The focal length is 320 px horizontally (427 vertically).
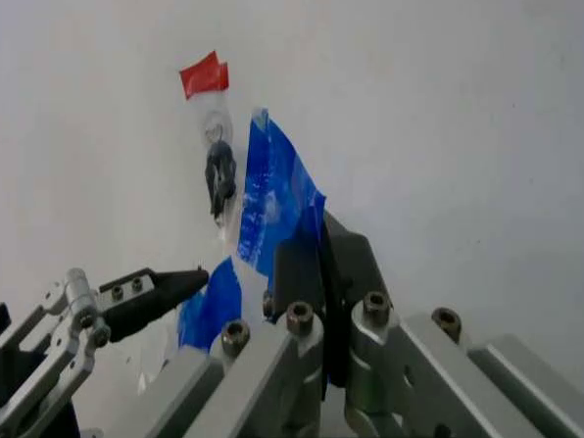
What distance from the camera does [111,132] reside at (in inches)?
16.08

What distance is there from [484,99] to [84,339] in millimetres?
324

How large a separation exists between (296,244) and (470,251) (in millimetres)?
256

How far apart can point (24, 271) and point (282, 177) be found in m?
0.58

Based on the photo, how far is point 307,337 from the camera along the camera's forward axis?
0.276 feet

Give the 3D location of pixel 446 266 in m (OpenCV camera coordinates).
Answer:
(0.151, 0.035, 0.316)

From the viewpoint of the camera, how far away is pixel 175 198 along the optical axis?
39.7cm

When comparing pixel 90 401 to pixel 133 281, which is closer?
pixel 133 281

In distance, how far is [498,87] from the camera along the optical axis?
11.05 inches

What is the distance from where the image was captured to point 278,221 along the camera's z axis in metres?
0.13

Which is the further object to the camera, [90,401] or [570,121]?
[90,401]

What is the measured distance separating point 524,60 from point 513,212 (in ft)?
0.32

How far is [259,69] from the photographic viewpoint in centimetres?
34.1

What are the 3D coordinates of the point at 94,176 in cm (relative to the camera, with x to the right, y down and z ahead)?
(-27.3, -4.4, 42.8)

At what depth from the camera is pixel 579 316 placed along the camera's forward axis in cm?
28.9

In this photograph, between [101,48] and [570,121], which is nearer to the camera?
[570,121]

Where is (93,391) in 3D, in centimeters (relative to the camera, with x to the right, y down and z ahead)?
(-32.5, 21.1, 50.0)

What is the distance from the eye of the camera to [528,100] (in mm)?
276

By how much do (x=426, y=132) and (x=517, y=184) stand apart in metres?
0.09

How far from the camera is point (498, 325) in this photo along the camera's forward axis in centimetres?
31.0

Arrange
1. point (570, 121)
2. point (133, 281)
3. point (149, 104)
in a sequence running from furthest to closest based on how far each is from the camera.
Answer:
point (149, 104), point (570, 121), point (133, 281)

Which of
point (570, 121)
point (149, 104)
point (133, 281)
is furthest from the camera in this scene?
point (149, 104)

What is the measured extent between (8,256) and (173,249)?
0.33 metres
